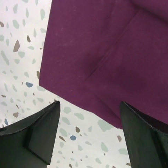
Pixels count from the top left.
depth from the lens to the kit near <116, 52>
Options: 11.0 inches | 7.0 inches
7.0 inches
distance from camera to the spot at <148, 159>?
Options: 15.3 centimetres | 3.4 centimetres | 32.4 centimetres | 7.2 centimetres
7.2 centimetres
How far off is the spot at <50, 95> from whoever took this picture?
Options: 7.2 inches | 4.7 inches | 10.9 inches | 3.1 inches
10.9 inches
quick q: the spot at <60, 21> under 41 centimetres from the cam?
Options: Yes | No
Yes
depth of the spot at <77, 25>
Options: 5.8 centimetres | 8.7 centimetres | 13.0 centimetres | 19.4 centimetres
19.4 centimetres
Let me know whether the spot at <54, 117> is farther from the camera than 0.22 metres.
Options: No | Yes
No
